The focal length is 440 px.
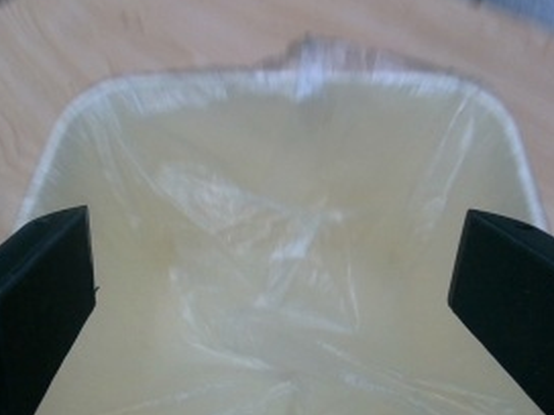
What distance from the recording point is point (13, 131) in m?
0.341

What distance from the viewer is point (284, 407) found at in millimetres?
238

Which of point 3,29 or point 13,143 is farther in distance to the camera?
point 3,29

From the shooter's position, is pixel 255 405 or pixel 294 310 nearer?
pixel 255 405

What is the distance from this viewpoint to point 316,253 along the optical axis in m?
0.270

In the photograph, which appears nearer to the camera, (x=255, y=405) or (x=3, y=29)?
(x=255, y=405)

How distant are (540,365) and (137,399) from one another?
21.7 cm

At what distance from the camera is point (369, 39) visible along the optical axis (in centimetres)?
37.3

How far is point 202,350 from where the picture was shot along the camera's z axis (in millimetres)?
251

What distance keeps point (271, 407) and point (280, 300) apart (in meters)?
0.059

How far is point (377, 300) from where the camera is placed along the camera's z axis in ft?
0.867

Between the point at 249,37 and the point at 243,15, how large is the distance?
0.030 metres

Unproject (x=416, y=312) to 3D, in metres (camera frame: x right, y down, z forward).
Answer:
(0.077, 0.059, 0.257)

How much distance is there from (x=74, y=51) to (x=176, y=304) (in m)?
0.265

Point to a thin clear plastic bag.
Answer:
(275, 263)

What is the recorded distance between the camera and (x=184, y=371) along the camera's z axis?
0.247 m

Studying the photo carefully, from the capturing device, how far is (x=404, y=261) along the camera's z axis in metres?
0.258

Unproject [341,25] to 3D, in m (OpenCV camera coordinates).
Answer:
(0.053, -0.154, 0.384)
